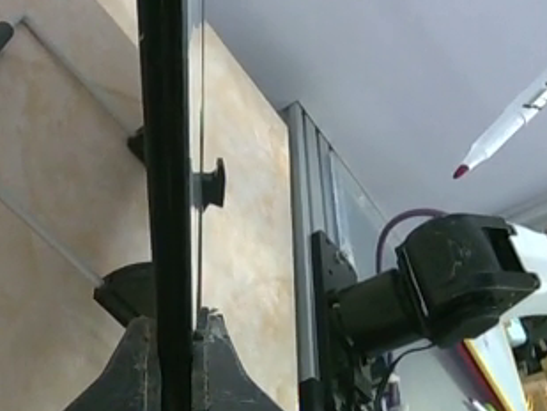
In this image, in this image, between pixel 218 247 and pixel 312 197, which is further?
pixel 312 197

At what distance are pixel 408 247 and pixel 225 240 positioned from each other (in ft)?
0.48

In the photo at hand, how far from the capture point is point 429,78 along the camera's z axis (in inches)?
31.53

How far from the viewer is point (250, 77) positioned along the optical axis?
78.8 cm

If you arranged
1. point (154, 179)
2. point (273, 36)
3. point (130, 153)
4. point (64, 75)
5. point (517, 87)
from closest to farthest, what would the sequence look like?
point (154, 179), point (64, 75), point (130, 153), point (273, 36), point (517, 87)

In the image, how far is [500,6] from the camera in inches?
29.36

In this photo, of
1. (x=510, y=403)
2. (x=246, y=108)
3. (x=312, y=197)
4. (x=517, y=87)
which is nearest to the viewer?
(x=246, y=108)

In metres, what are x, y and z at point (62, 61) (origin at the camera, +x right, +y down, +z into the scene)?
(-0.126, -0.087, 0.406)

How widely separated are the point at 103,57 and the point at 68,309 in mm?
207

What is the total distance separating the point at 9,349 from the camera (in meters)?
0.27

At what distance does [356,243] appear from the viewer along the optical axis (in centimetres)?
77.6

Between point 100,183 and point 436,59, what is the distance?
50.4 centimetres

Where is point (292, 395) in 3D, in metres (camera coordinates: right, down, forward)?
(0.013, 0.131, 0.477)

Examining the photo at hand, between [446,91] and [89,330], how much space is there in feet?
1.96

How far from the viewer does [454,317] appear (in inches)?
20.59

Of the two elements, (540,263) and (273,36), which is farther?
(273,36)

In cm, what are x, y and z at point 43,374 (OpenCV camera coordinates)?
(-9.7, 7.1, 27.8)

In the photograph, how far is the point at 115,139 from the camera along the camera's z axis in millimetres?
422

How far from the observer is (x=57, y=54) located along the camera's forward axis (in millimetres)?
405

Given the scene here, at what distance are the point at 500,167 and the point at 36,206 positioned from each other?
687 mm

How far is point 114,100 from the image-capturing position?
1.451 feet

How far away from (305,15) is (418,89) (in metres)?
0.16

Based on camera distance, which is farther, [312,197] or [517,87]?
[517,87]
